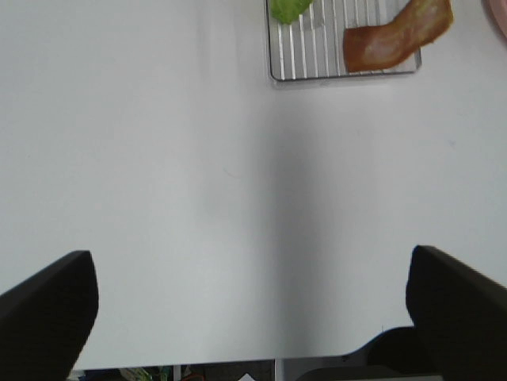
In image terms, to be aligned with the gripper, the pink plate seen at 499,13 must travel to the left.
Moving the bacon strip seen at 372,48 over to the pink plate seen at 499,13 requires a horizontal shift in the frame to the right.
